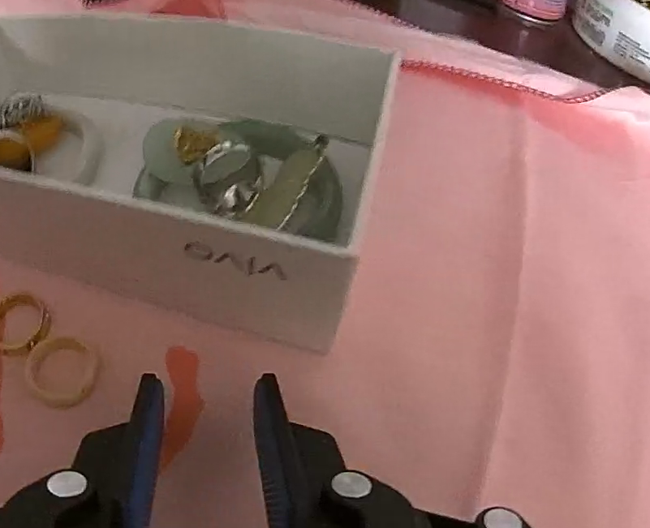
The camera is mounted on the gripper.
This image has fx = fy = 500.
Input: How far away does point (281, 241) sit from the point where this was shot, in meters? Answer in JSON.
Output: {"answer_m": 0.108}
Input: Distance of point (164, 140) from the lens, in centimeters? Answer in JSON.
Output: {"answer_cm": 16.2}
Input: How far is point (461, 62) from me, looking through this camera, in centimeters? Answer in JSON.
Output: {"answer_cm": 22.5}
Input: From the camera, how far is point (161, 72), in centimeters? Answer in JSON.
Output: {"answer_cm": 18.6}
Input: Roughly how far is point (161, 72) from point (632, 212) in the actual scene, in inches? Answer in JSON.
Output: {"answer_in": 8.4}
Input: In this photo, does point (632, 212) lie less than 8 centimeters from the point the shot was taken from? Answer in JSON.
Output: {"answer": false}
